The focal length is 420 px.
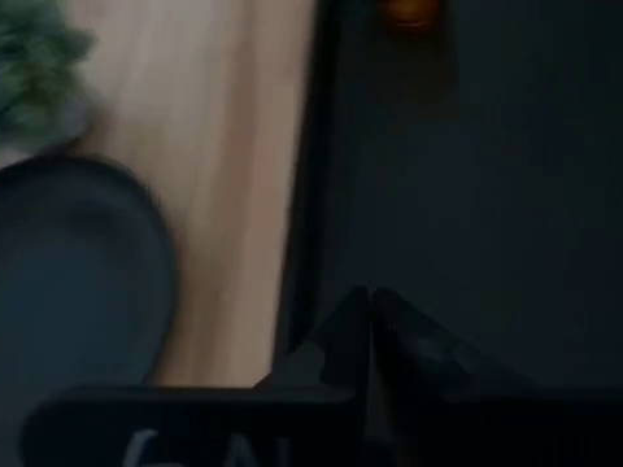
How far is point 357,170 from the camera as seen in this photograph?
29.5 centimetres

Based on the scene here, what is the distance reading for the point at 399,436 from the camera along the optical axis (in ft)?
0.27

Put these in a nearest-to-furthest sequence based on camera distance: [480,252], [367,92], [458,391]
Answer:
[458,391] < [480,252] < [367,92]

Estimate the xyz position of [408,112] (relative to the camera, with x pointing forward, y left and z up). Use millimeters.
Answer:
(309, -72, 90)

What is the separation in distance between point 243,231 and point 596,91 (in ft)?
0.87

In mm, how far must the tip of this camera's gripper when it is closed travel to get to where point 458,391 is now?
51

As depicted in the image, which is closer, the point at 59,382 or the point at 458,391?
the point at 458,391

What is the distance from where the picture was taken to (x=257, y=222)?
293 millimetres

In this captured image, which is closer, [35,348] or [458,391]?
[458,391]

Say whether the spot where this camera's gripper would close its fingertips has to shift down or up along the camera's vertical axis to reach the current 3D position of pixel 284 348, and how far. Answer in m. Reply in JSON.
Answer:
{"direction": "down", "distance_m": 0.047}

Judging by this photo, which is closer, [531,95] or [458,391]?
[458,391]

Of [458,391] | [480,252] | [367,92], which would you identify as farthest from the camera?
[367,92]

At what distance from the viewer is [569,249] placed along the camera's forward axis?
24.0cm

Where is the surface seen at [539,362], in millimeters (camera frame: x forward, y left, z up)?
(221, -125, -71)

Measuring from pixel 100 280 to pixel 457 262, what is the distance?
238 mm

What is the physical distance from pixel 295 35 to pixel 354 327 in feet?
1.17

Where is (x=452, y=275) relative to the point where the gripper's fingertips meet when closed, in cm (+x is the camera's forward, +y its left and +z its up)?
(14.1, -6.8, -0.6)

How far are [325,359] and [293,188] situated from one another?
0.23 metres

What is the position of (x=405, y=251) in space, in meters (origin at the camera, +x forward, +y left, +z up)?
(0.263, -0.060, -0.011)

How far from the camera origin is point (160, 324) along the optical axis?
27.2 centimetres

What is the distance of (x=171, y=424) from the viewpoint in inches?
1.35

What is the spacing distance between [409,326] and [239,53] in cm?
35.0

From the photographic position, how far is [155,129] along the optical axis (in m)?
0.35

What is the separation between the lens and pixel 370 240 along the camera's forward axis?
270 mm

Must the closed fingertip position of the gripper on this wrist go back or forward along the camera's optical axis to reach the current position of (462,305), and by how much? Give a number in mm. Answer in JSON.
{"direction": "forward", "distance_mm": 133}

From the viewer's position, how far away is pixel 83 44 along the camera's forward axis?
13.63 inches

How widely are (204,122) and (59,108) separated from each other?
0.11 meters
